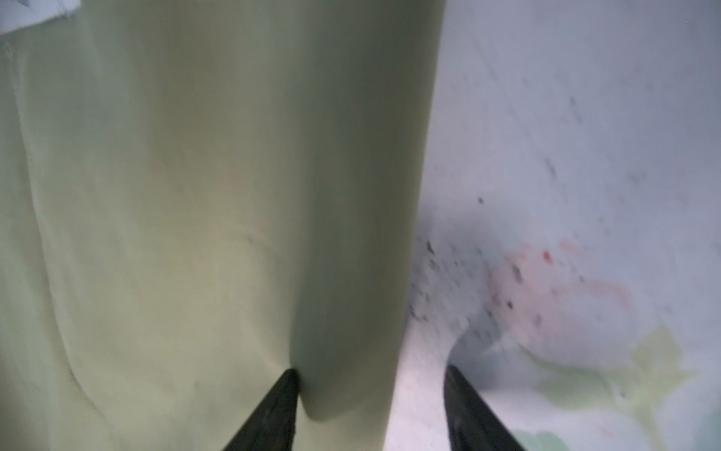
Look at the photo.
Q: Fingertips: closer than 21 cm to the cloth near (175, 195)?
A: yes
